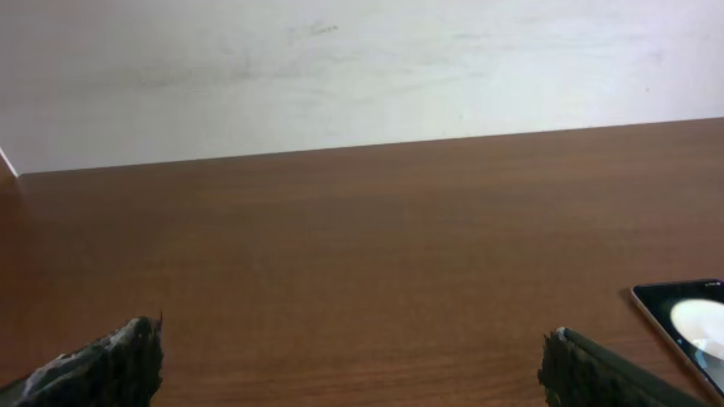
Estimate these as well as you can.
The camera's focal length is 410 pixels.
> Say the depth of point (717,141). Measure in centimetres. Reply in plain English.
Depth: 53.8 centimetres.
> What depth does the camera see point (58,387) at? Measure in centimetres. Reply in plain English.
About 6.4 centimetres from the camera.
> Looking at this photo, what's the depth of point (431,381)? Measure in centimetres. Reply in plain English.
I'd say 27.7 centimetres.
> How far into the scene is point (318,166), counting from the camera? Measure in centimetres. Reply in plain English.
58.3 centimetres or so.
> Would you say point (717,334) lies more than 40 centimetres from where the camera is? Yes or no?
No.
